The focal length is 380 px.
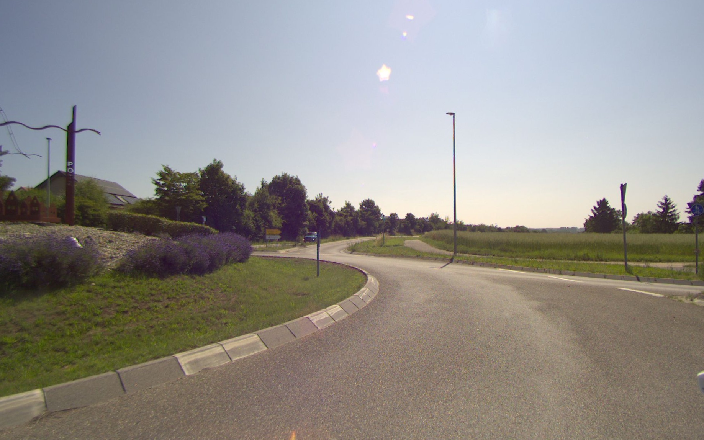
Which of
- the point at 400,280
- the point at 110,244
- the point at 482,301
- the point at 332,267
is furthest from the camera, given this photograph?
the point at 332,267

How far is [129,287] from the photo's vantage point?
6486mm

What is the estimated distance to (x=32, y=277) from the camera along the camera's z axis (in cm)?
566

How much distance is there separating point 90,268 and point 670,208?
98959mm

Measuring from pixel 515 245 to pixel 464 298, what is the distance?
21736 mm

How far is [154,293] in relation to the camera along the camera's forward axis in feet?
21.7

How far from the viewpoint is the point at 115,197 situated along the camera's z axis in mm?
48294

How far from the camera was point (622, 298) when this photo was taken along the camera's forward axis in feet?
27.5

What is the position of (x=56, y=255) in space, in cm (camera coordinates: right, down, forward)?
(-460, 54, 584)

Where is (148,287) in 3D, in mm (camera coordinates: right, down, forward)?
(-3643, 1155, 6713)

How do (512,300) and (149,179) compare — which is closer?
(512,300)

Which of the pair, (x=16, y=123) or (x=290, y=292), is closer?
(x=290, y=292)

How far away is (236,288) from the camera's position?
799 centimetres

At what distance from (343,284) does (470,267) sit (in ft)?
27.0

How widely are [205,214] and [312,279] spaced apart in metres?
33.3

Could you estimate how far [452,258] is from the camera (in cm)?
1965

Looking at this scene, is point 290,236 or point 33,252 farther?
point 290,236

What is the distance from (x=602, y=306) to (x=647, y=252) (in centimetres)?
2097

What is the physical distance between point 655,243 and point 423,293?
85.9ft

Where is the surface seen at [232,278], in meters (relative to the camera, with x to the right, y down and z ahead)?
(-2.74, 1.29, 8.61)

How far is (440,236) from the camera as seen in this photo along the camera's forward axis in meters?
38.2

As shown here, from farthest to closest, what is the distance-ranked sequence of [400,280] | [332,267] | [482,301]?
[332,267] → [400,280] → [482,301]

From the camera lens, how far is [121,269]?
687 centimetres
